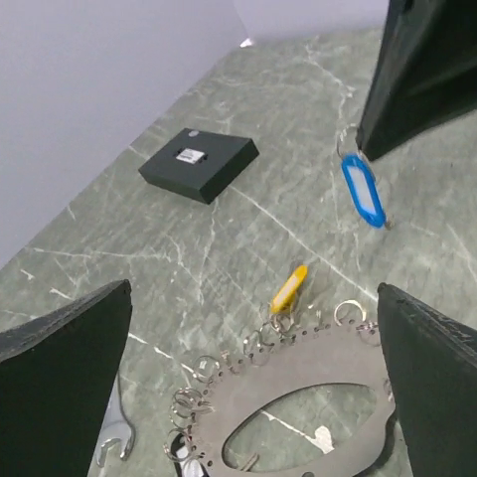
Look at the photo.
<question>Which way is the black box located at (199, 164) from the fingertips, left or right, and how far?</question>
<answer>Left 90 mm</answer>
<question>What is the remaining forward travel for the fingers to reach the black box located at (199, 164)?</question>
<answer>About 348 mm</answer>
